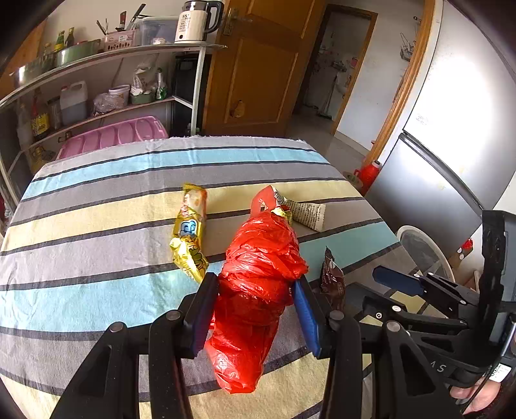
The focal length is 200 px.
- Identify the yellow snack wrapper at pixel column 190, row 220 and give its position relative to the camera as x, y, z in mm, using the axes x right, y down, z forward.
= [-59, -5, 172]
